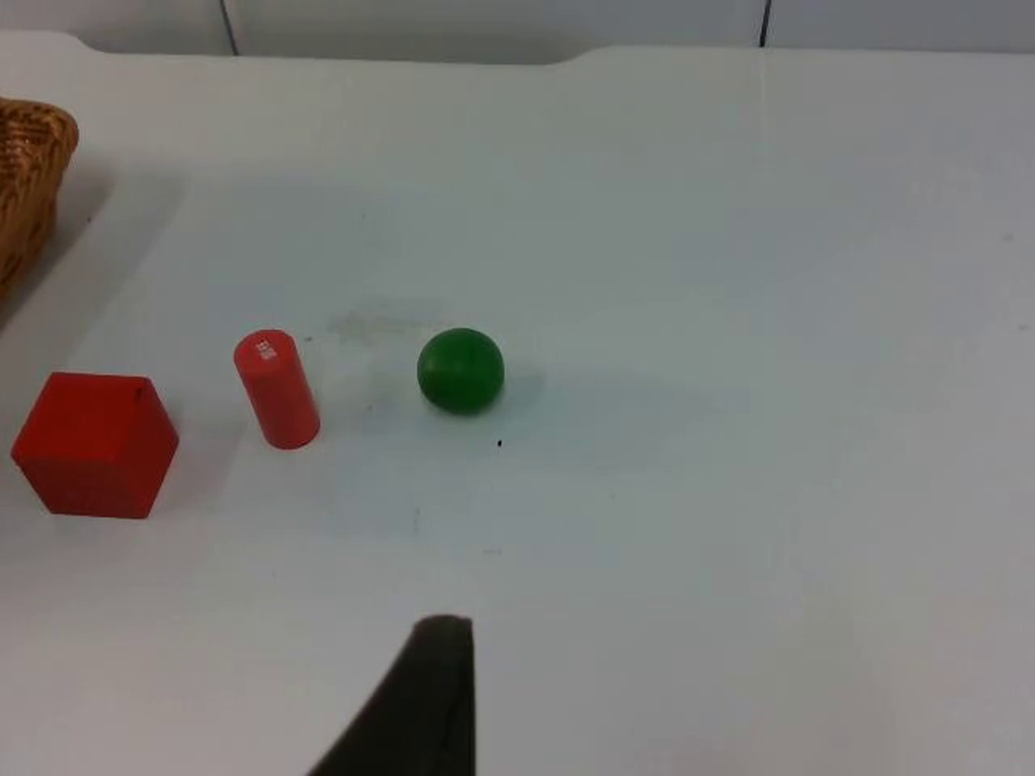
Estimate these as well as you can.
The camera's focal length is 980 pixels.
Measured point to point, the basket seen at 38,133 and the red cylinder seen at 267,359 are 248 millimetres apart.
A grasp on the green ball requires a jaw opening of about 43 millimetres.
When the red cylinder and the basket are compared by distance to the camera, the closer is the red cylinder.
